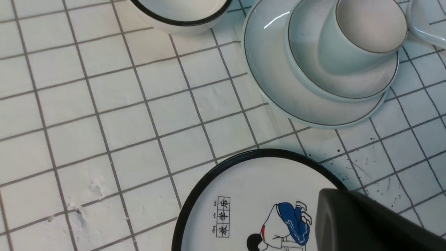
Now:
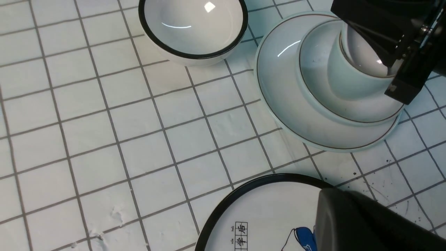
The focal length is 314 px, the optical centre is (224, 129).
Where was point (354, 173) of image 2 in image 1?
[338, 150]
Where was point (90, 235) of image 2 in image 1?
[68, 208]
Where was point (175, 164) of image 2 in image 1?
[157, 137]
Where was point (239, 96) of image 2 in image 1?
[225, 68]
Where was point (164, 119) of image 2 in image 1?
[147, 90]
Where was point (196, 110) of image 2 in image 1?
[180, 82]
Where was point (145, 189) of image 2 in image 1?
[125, 162]
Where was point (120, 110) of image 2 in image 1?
[99, 79]
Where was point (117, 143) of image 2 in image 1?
[96, 114]
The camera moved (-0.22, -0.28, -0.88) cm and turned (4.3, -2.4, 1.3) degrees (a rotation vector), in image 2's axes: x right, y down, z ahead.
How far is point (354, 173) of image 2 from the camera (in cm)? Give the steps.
In image 1: (338, 150)
Lens distortion: small
With the camera's turn undone = (338, 150) rotated by (-4.3, 2.4, -1.3) degrees = (355, 172)
Disparity in x = 355 - 354 = 1 px, too small to triangulate
Estimated depth ~ 34.9 cm
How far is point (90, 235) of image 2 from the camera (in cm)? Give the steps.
In image 1: (68, 208)
Lens distortion: small
With the camera's turn undone = (68, 208) rotated by (-4.3, 2.4, -1.3) degrees = (83, 235)
Disparity in x = 83 - 90 = -7 px, too small to triangulate
Estimated depth ~ 28.8 cm
